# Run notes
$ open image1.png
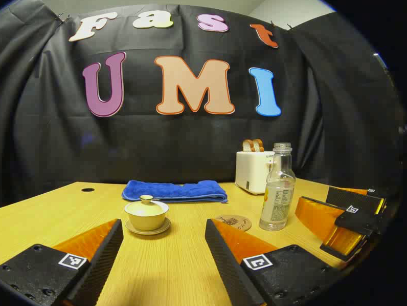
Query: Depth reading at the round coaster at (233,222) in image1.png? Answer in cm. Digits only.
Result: 32.9
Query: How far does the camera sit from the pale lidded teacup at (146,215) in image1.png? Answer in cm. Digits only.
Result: 25.3
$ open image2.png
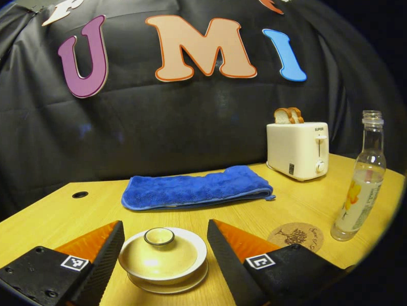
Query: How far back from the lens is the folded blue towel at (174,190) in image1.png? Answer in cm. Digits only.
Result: 47.5
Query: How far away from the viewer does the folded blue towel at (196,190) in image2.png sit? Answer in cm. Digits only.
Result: 31.8
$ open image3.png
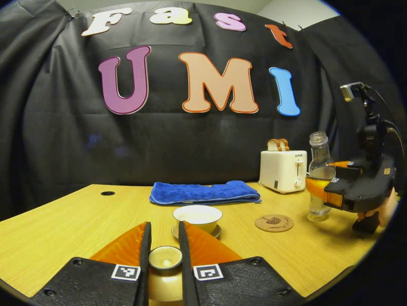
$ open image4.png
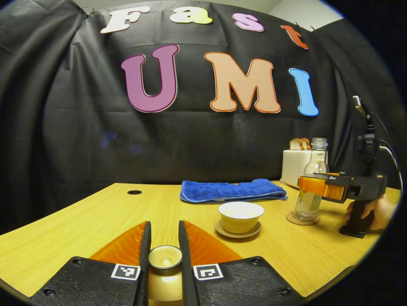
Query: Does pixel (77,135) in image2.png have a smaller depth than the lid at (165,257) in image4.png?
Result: No.
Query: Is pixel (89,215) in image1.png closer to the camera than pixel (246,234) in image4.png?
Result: No.
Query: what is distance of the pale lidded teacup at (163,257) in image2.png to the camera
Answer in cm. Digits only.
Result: 11.1
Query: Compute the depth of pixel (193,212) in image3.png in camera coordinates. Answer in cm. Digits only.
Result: 27.9
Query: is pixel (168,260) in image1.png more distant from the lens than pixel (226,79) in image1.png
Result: No.
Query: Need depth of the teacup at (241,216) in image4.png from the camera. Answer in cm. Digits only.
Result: 25.7
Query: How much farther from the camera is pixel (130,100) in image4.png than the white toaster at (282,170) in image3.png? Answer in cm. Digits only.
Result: 8.2
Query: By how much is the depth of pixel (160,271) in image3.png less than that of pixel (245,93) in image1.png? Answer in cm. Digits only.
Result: 64.1
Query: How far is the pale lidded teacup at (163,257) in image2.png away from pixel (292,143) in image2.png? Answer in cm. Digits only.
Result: 41.1
